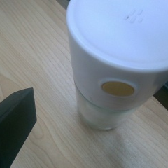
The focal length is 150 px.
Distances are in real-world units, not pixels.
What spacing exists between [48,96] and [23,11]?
17.9cm

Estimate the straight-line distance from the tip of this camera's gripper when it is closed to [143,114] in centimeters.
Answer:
10.6

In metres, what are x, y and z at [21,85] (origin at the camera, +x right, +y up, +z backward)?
(-0.084, -0.001, -0.211)

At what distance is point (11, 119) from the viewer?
0.071m

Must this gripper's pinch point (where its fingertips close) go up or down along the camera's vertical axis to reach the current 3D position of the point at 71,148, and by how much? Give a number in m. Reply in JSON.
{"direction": "down", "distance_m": 0.067}

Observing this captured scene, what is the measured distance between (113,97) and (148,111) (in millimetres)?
130

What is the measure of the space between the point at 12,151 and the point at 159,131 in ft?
0.554

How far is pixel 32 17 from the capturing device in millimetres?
271

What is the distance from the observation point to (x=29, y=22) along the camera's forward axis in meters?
0.265

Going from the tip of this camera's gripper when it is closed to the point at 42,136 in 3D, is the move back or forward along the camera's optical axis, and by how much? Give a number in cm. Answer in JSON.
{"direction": "forward", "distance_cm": 6.7}

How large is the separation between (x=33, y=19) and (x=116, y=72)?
253mm

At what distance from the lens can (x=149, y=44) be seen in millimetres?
67

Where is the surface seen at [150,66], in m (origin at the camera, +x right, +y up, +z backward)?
(0.028, 0.007, -0.062)

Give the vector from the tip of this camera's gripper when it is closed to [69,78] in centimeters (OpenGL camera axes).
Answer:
(-3.3, 1.5, -10.4)

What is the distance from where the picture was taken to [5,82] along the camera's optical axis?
212 mm

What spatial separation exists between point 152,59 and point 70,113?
0.144 meters

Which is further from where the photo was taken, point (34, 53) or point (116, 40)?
point (34, 53)

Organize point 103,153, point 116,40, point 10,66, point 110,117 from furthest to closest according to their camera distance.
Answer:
point 10,66 → point 103,153 → point 110,117 → point 116,40

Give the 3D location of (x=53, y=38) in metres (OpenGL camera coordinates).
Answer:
(-0.049, 0.075, -0.250)

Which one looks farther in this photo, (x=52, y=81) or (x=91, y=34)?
(x=52, y=81)

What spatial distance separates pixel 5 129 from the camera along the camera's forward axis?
0.067 metres

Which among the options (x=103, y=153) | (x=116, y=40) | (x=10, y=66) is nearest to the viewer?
(x=116, y=40)

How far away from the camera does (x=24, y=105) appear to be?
0.268 ft

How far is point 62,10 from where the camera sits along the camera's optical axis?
28.1cm

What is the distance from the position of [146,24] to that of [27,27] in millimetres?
236

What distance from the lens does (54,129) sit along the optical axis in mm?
183

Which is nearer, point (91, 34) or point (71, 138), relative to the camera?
point (91, 34)
